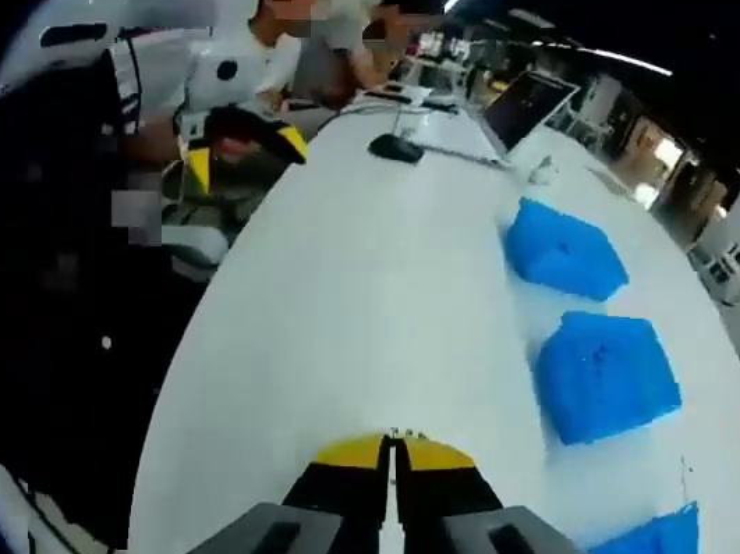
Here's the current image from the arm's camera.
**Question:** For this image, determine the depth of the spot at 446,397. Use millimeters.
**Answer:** Looks like 217mm.

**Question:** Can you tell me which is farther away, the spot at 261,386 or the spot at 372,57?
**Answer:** I'd go with the spot at 372,57.

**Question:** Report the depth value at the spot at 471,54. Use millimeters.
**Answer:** The camera is 3726mm from the spot at 471,54.

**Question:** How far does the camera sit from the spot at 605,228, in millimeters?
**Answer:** Close to 491mm.

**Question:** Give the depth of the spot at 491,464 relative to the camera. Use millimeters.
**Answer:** Roughly 178mm.

